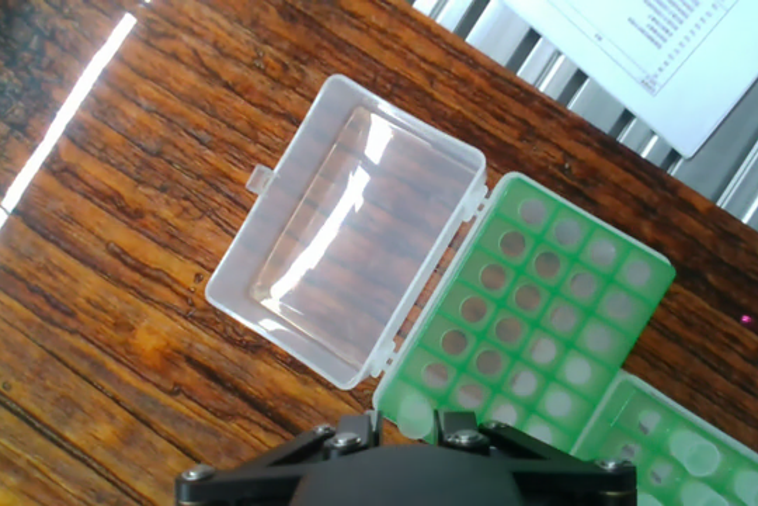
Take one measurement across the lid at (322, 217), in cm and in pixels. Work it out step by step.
Physical size ~ 9.3 cm
Edge pixels: (265, 184), (427, 279)
Size in pixels = sqrt((427 - 265)**2 + (279 - 184)**2) = 188 px
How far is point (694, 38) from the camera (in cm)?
40.9
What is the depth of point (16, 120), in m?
0.400
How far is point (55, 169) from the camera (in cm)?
40.2
